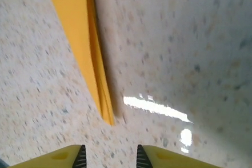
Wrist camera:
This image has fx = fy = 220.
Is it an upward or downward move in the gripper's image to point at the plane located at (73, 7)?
The answer is up.
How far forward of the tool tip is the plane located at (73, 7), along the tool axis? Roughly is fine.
0.07 meters forward.
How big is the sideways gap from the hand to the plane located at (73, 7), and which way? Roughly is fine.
Should be 0.02 meters to the left.
